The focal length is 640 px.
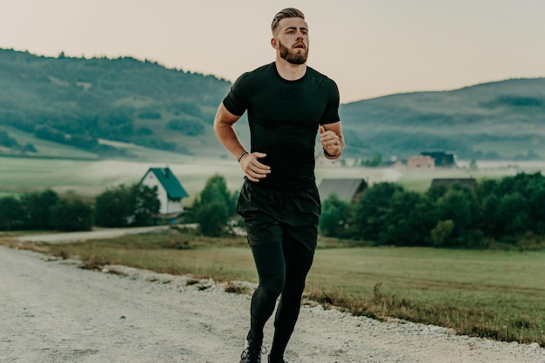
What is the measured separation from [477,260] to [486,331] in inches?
1480

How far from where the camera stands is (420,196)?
58.0 meters

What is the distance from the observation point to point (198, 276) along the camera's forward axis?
13.3m

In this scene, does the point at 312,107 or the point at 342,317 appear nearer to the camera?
the point at 312,107

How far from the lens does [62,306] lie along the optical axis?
9.61 meters

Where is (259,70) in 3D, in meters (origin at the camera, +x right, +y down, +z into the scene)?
(-0.11, -0.88, 5.08)

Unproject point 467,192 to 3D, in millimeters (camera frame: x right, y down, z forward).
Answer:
(17687, 1024, 58125)

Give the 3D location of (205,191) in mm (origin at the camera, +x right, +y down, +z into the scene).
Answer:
(-5794, 822, 55156)

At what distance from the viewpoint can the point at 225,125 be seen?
5.36 m

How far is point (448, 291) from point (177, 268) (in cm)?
1267

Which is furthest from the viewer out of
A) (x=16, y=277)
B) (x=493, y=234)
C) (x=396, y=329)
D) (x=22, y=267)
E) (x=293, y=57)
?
(x=493, y=234)

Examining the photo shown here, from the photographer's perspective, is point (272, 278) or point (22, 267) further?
point (22, 267)

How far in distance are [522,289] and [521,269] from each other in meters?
9.99

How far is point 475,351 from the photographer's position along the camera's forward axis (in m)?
6.86

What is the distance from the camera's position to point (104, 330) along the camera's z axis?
7.66 m

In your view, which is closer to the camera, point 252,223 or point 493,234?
point 252,223

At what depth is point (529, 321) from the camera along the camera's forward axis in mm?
9812

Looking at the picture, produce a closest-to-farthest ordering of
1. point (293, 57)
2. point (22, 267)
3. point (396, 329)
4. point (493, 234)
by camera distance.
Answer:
point (293, 57)
point (396, 329)
point (22, 267)
point (493, 234)

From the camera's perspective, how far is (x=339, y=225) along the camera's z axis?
56.8 m

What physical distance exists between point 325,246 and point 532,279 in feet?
65.0

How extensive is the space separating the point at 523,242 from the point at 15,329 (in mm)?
49035

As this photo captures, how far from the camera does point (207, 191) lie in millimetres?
55344

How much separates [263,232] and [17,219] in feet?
143
